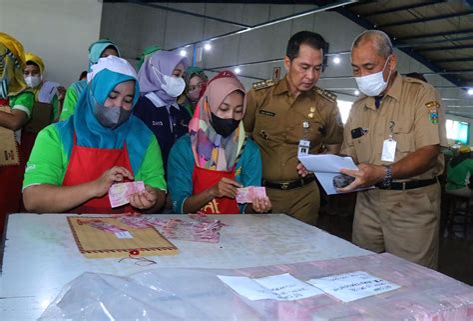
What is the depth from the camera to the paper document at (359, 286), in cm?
112.8
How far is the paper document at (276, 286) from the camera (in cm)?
105.4
